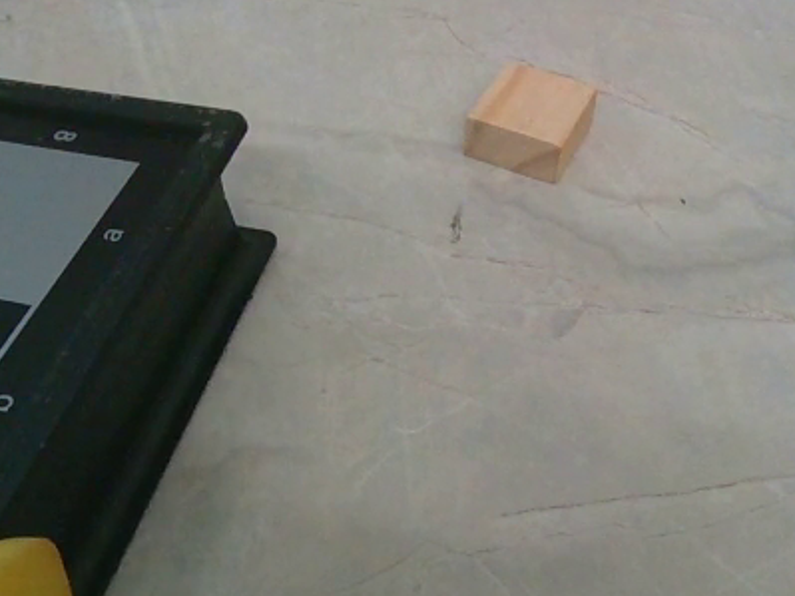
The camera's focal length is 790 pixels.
Q1. After a horizontal flip (left swapped with right), which half of the image would the tan wooden block located at 530,120 be in, left or right?
A1. left

Q2. Going by the picture, should the black chessboard located at 6,305 be shifted left or right to make it more off-centre?
A2. left

Q3. To move the tan wooden block located at 530,120 away from the middle of the image, do I slide it left or right?
A3. right

